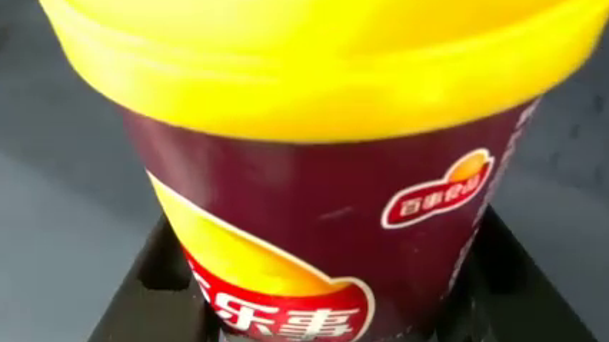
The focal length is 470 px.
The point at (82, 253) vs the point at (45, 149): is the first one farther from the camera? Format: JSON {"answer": false}
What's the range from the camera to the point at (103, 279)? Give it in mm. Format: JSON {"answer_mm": 260}
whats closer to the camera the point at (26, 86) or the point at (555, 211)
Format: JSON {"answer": "point at (555, 211)"}
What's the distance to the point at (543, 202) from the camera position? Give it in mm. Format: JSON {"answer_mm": 297}
